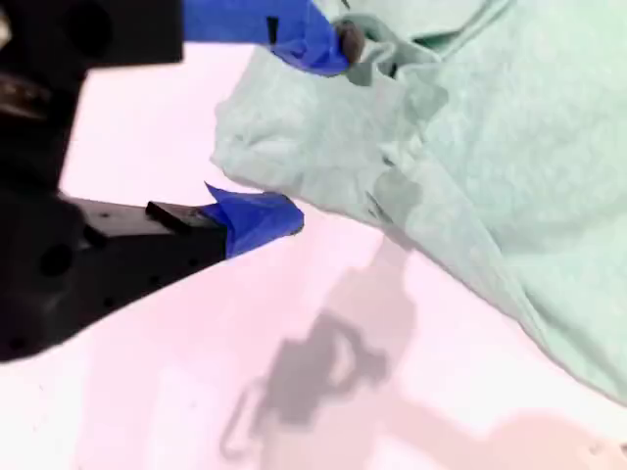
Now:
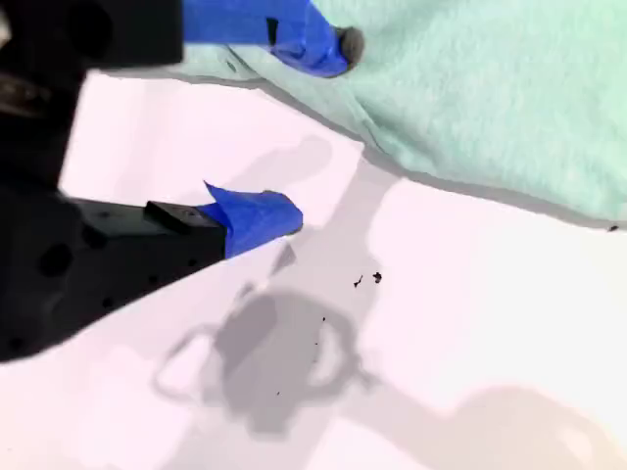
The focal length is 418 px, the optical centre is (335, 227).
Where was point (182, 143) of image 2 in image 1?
[351, 228]
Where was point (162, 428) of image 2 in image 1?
out of view
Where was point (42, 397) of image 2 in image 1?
out of view
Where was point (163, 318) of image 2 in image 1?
[353, 432]
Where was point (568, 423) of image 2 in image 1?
out of view
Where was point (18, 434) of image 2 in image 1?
out of view
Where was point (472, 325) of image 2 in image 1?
out of view
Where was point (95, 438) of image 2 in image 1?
out of view
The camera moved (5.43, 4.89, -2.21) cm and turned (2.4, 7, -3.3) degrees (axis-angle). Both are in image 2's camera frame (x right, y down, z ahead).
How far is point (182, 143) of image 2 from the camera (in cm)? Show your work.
In image 1: (351, 228)
Lens distortion: too large to triangulate
Depth ~ 19.1 cm
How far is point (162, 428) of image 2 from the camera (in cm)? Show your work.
In image 1: out of view, so can't triangulate
Depth ~ 16.6 cm
